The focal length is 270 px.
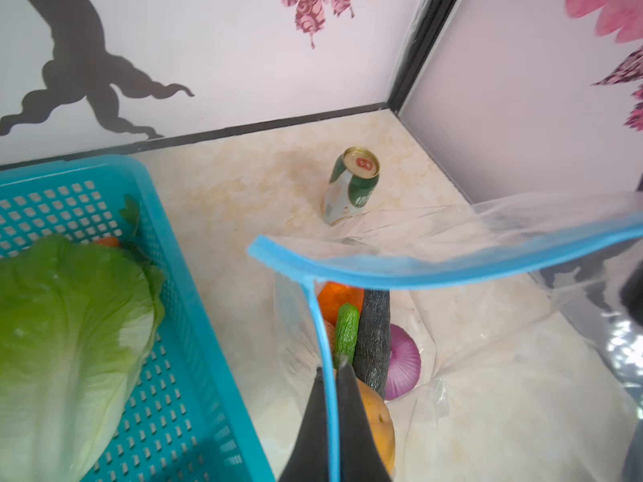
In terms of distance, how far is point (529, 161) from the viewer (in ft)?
1.621

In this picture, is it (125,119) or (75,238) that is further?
(125,119)

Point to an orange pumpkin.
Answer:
[338, 298]

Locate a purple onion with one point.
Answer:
(403, 362)

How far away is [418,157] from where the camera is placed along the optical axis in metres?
0.584

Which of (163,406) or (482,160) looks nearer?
(163,406)

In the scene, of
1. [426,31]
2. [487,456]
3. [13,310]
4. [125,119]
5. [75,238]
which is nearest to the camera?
[13,310]

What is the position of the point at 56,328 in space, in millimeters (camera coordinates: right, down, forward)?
(-206, 63, 221)

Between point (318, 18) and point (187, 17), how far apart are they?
214mm

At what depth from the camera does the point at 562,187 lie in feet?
1.523

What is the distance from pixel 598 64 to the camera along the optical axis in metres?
0.378

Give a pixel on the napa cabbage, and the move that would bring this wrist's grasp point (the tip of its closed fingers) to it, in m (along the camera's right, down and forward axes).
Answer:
(54,342), offset (-0.205, 0.025, 0.121)

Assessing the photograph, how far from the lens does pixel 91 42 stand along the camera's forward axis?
338 millimetres

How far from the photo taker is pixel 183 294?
24.2cm

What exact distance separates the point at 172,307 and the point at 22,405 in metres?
0.113

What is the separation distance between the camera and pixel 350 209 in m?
0.393

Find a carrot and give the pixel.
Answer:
(107, 241)

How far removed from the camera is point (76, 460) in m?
0.220

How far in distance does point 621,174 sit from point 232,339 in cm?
61.3

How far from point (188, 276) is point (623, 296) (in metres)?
0.272

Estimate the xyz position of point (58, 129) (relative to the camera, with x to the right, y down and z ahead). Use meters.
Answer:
(-0.366, -0.147, 0.385)

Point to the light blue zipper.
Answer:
[401, 275]
